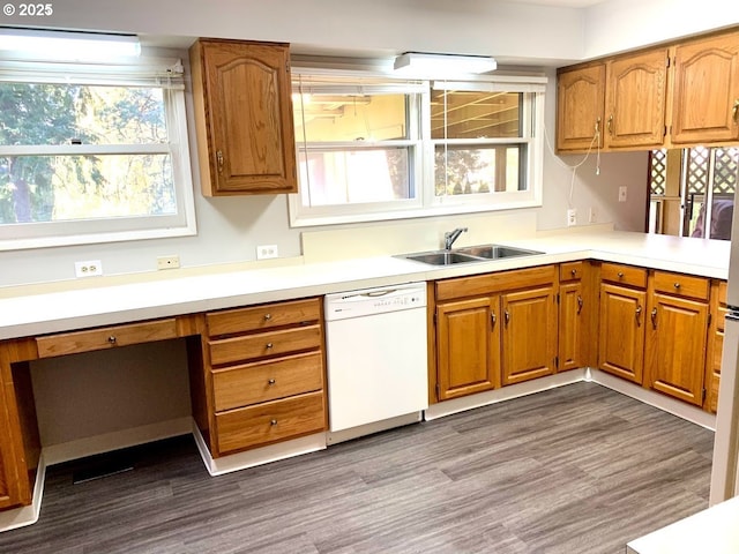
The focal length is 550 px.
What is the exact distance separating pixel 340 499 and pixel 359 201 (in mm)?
1860

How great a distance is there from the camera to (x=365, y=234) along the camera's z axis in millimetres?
3578

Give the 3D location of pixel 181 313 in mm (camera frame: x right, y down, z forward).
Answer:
(-867, 168, 2557)

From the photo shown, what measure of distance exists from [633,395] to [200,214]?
2.90 metres

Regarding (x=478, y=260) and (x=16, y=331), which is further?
(x=478, y=260)

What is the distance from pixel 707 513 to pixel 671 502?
69.4 inches

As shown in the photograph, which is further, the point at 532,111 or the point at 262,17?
the point at 532,111

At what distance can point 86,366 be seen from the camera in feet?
9.78

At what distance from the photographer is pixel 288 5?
9.59ft

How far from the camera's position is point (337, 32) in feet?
10.1

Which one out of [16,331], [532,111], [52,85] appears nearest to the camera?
[16,331]

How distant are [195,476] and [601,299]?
8.89 feet

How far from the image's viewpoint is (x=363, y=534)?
7.61 feet

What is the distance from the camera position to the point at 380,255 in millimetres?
3639

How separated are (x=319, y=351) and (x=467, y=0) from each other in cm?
231

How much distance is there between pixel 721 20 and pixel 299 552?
3396 millimetres

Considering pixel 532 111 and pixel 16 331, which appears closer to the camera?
pixel 16 331

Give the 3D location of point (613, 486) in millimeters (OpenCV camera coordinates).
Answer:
(1145, 983, 2596)

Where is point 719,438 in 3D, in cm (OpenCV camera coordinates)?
(92, 42, 145)

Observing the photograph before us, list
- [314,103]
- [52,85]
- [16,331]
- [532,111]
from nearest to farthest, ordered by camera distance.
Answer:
[16,331] → [52,85] → [314,103] → [532,111]

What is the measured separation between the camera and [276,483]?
8.99 feet

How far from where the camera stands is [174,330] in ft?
8.43

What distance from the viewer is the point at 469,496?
256 centimetres
